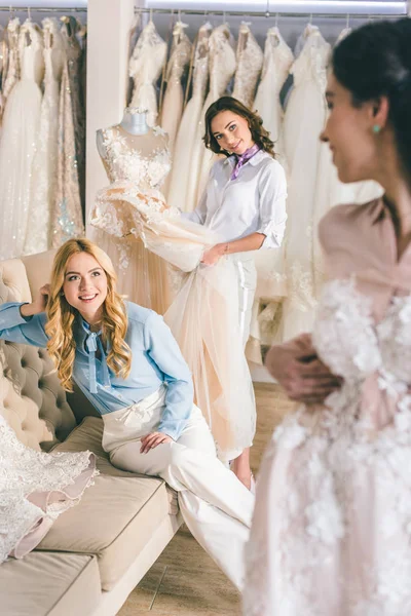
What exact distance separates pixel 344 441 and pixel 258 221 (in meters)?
2.23

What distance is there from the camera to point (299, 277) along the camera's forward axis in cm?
406

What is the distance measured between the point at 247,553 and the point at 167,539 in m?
1.27

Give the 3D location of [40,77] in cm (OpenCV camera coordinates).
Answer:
(-95, -133, 436)

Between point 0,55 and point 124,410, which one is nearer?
point 124,410

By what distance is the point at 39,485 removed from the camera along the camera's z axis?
2.04 meters

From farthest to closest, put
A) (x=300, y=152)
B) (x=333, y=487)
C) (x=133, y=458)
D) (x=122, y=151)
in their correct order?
(x=300, y=152) → (x=122, y=151) → (x=133, y=458) → (x=333, y=487)

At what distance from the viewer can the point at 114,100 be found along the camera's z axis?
4.13 meters

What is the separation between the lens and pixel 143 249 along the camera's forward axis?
315 centimetres

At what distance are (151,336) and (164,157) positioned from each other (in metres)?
1.35

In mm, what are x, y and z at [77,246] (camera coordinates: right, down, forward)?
(-382, -183, 2264)

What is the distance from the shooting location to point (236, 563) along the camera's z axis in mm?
2066

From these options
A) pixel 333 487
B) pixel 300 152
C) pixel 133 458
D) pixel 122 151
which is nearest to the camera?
pixel 333 487

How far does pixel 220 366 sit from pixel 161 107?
1.93 meters

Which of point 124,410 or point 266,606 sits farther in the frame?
point 124,410

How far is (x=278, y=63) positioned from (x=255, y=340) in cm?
150

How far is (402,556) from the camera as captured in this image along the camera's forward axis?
88 cm

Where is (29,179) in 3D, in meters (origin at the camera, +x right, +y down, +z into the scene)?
(-1.00, -0.73, 4.30)

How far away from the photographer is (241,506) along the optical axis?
2.15 meters

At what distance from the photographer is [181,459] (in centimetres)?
217

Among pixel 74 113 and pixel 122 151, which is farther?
pixel 74 113

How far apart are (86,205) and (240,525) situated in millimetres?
2535

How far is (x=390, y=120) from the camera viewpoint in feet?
2.84
